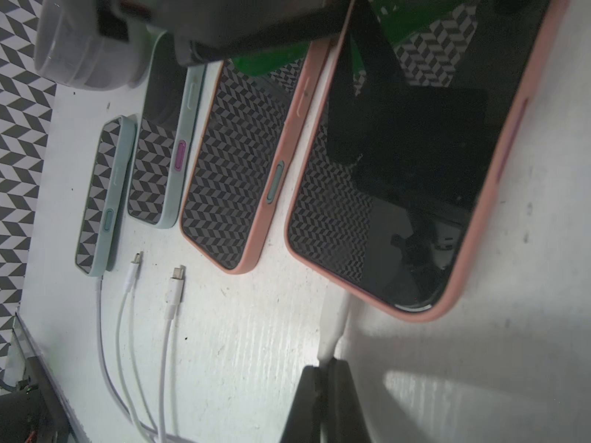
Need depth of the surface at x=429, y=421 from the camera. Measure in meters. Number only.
0.079
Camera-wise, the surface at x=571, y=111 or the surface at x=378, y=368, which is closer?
surface at x=571, y=111
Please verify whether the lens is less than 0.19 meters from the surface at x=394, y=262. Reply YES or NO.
YES
